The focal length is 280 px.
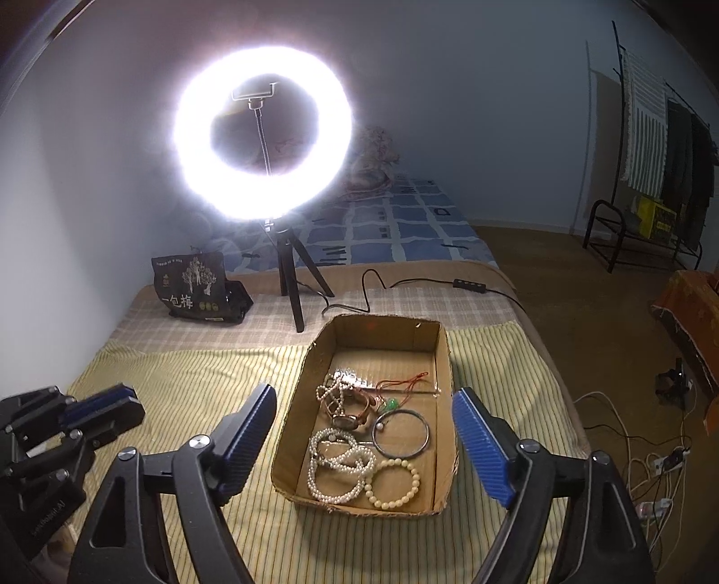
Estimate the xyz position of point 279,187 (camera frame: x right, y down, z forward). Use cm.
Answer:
(-12.5, -18.9, 37.7)

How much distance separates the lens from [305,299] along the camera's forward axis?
55.2cm

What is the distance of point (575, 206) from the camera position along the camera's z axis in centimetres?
144.9

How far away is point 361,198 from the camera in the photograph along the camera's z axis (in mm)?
1126

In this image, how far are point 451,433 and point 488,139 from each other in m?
1.696

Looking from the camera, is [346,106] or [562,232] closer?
[346,106]

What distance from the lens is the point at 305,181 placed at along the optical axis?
372mm

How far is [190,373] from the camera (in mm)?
402

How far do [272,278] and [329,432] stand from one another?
0.423 metres

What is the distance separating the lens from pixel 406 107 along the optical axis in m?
1.221

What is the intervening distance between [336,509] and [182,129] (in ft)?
1.677

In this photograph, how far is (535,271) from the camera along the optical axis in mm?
1213

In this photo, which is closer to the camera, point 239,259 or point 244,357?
point 244,357

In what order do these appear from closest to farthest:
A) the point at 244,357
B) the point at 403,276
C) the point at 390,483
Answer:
the point at 390,483
the point at 244,357
the point at 403,276

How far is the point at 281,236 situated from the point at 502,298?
43.0cm

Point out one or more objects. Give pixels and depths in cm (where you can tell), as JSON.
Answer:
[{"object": "power strip", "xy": [661, 462]}, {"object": "watch", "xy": [348, 419], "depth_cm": 30.5}, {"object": "box", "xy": [443, 359], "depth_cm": 34.8}, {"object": "red cord", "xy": [393, 382]}, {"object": "cream bead bracelet", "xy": [396, 483]}, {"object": "dark bangle", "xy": [401, 434]}]

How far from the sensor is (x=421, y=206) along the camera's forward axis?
41.01 inches

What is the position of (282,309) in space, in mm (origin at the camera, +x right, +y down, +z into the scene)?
(-157, -5, 532)
